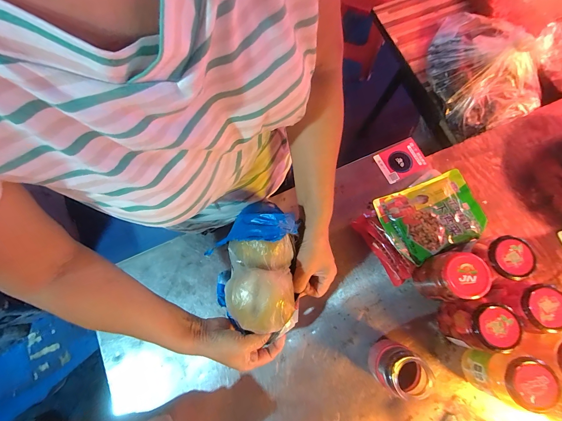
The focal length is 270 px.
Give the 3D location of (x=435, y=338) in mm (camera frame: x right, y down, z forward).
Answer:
(301, 251, 529)

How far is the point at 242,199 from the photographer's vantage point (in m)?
0.422

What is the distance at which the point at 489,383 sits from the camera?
42.6cm

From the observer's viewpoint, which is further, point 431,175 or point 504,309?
point 431,175

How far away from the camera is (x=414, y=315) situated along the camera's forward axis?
53.2 cm

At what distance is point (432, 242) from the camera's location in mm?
508

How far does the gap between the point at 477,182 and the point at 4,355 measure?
6.363ft

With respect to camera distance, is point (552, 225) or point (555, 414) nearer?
point (555, 414)

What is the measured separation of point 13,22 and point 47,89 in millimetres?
31

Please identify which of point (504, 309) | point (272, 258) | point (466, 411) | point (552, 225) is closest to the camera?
point (272, 258)

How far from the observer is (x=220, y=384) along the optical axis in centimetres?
49.0

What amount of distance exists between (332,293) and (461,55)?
73.8 cm

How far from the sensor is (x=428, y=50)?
844 millimetres

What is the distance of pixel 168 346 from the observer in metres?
0.363

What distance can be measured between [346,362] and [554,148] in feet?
2.335

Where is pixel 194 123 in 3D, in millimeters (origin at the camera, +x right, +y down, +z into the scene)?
(-71, -71, 226)

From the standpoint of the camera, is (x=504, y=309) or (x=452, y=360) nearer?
(x=504, y=309)

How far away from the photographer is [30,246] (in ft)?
0.813

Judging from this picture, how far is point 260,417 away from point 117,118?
20.88 inches

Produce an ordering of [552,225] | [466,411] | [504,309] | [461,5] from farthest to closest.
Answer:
[461,5] → [552,225] → [466,411] → [504,309]

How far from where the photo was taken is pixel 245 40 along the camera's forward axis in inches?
8.01

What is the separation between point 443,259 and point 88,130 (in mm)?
509

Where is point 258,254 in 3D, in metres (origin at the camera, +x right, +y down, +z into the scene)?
(-0.031, 0.061, 0.375)
